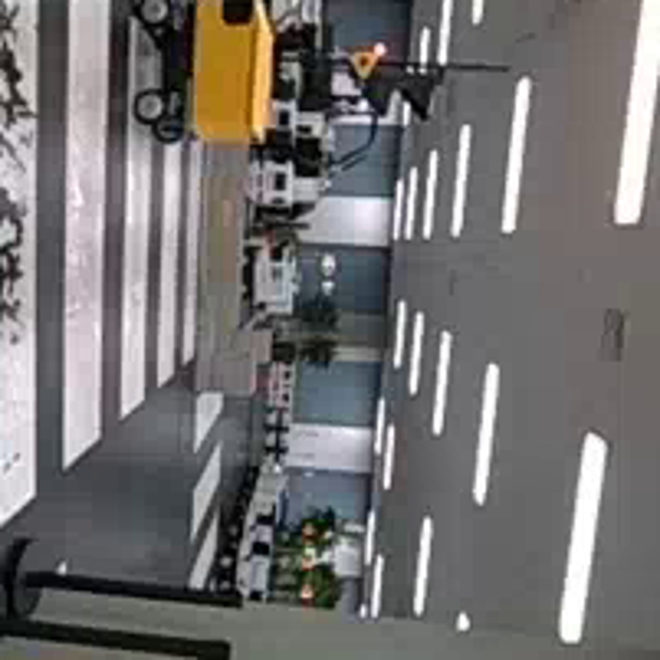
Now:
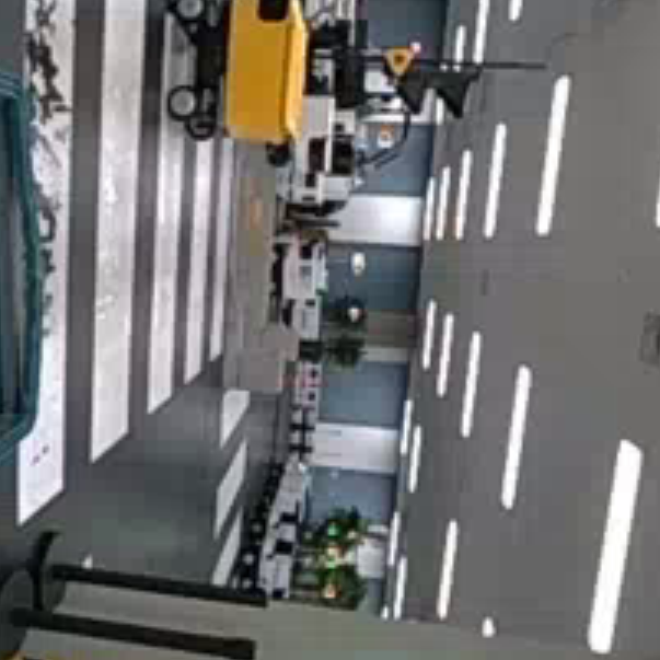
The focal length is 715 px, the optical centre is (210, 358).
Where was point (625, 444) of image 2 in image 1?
[591, 438]
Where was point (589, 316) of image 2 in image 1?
[553, 313]
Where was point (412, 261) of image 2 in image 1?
[381, 261]
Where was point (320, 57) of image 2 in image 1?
[286, 60]
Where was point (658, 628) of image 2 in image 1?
[625, 617]
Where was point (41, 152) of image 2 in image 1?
[5, 157]
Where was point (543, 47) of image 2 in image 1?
[505, 48]
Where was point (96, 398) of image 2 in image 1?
[68, 405]
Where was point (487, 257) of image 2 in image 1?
[454, 257]
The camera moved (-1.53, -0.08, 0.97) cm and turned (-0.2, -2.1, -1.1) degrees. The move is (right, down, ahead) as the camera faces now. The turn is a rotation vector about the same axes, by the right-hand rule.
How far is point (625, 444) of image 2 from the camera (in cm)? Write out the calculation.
Same point in image 1: (591, 438)
Lens distortion: small
Corrected for the turn = (591, 438) rotated by (0.2, 2.1, 1.1) degrees = (624, 445)
Disparity in x = 624 − 625 = -1 px, too small to triangulate
Estimated depth ≈ 387.1 cm
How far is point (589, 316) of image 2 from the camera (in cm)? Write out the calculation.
Same point in image 1: (553, 313)
Lens distortion: small
Corrected for the turn = (553, 313) rotated by (0.2, 2.1, 1.1) degrees = (587, 317)
Disparity in x = 587 − 589 = -2 px, too small to triangulate
Estimated depth ≈ 465.6 cm
